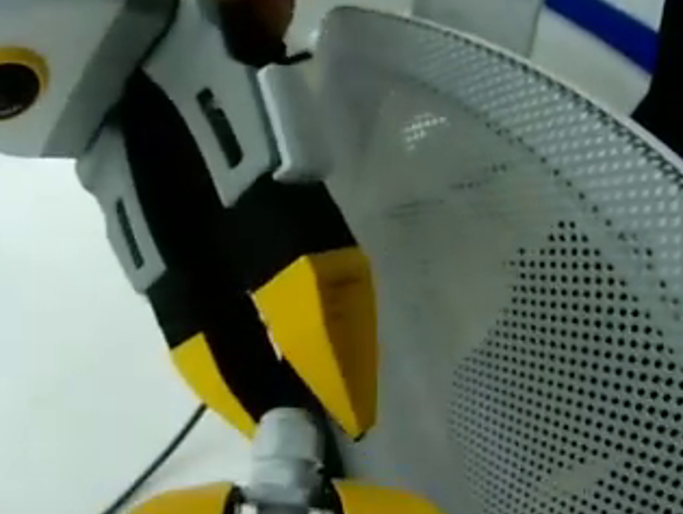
The z-distance from the camera to the point at [243, 209] is one hundred thirteen millimetres.
The z-distance from the camera to the point at [42, 189] is five hundred eighty-seven millimetres.
The z-distance from the camera to the point at [421, 85] is one hundred seventy-nine millimetres.
The z-distance from the camera to the point at [415, 66] is one hundred seventy-eight millimetres.
The z-distance from the camera to the point at [345, 250] is one hundred twelve millimetres.
The z-distance from the camera to the point at [98, 174] is one hundred forty-six millimetres.
Between the point at [415, 66] and the point at [324, 257], the distance is one hundred twelve millimetres.
